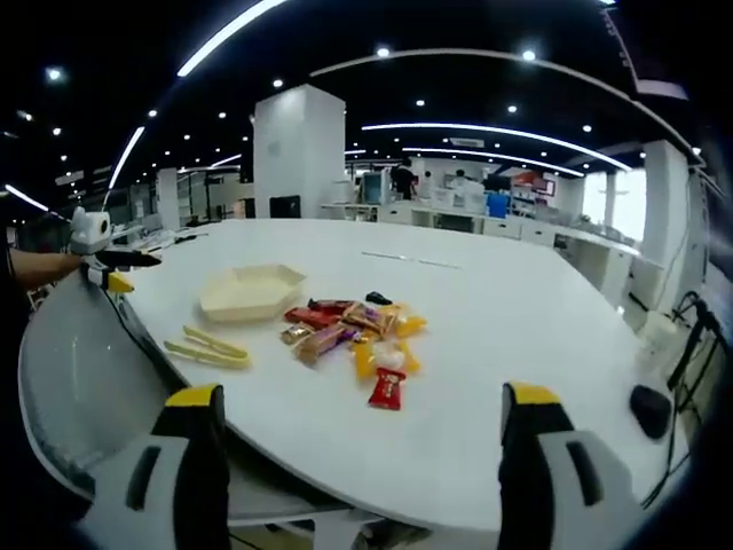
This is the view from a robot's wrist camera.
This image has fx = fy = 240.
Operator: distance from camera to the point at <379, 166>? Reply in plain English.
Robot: The depth is 5.19 meters.
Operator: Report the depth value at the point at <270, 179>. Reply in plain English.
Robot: About 3.06 meters from the camera.
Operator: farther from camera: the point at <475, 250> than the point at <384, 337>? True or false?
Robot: True.
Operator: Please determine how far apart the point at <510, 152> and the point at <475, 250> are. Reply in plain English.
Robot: ~5.90 meters
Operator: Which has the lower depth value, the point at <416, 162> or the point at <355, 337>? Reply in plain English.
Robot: The point at <355, 337>, I think.
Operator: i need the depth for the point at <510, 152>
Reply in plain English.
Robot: About 4.53 meters.
